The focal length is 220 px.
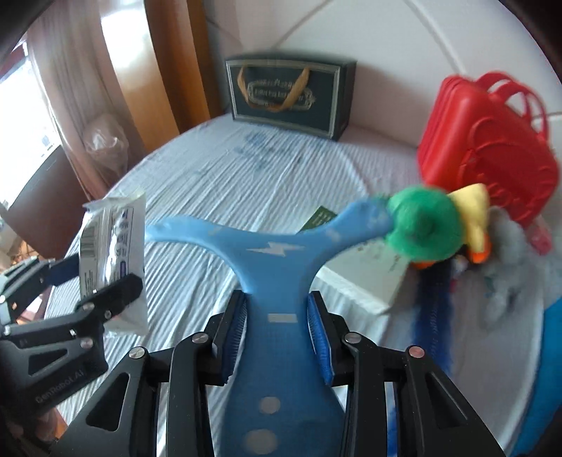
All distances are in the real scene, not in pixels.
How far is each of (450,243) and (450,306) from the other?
97mm

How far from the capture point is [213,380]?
0.205 feet

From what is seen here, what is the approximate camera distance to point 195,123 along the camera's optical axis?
0.56 meters

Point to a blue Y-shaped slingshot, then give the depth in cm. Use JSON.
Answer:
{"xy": [270, 260], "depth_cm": 12.4}

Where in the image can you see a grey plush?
[506,267]

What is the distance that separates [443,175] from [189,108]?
643 mm

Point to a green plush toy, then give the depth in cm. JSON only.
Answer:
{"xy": [425, 225], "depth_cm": 17.4}

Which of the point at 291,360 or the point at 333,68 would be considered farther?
the point at 333,68

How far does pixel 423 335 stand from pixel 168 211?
1.314 feet

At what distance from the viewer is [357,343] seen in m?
0.07

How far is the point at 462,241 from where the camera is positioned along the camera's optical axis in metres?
0.18

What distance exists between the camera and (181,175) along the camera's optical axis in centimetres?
36.9

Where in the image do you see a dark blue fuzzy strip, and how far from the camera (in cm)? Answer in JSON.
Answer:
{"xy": [436, 316], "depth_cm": 19.2}

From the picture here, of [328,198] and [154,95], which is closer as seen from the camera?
[328,198]

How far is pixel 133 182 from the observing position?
37.7 centimetres

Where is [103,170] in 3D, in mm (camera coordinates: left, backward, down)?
(952, -860, -383)

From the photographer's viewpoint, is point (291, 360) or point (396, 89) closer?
point (291, 360)

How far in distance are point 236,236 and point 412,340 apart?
22.3 centimetres

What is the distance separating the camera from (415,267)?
24.0cm

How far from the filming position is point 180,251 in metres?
0.28

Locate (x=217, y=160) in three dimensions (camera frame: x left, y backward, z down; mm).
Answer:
(113, -385, -152)
